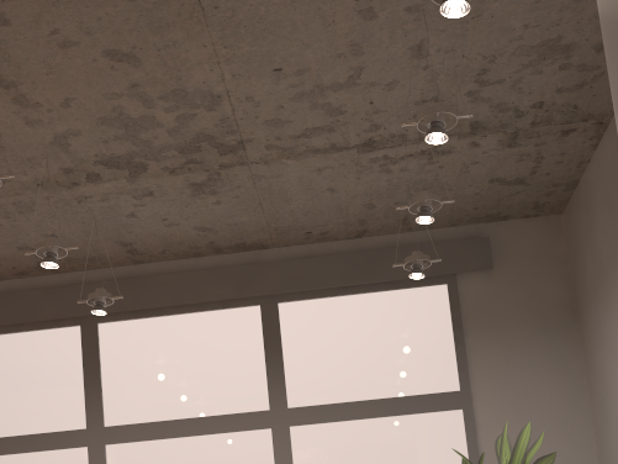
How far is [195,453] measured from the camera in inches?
227

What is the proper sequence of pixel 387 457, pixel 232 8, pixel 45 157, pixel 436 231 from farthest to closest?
pixel 436 231 > pixel 387 457 > pixel 45 157 > pixel 232 8

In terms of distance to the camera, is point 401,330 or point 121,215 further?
point 401,330

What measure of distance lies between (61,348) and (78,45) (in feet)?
8.72

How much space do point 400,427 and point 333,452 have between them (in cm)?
38

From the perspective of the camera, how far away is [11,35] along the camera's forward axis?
11.9 ft

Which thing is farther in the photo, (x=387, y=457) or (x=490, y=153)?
(x=387, y=457)

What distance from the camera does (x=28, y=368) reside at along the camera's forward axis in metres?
5.97

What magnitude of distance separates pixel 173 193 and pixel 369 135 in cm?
99

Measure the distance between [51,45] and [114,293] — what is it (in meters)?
2.51

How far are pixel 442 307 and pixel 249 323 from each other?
41.1 inches

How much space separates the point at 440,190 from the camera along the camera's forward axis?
18.1 feet

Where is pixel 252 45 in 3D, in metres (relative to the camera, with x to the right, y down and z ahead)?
(-0.20, -0.64, 3.89)

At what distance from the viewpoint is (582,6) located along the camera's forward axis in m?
3.92

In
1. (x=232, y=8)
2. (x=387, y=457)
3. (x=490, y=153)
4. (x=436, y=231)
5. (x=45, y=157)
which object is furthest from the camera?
(x=436, y=231)

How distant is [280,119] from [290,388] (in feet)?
6.15

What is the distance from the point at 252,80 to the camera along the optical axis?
4.15 m

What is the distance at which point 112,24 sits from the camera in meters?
3.65

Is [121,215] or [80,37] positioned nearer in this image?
[80,37]

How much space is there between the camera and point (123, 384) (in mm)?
5917

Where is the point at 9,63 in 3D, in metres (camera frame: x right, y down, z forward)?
(-1.04, -0.58, 3.81)

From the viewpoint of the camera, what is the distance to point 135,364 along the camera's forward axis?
5.94 meters

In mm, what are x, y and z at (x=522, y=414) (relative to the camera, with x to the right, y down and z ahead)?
(1121, 958, 5752)
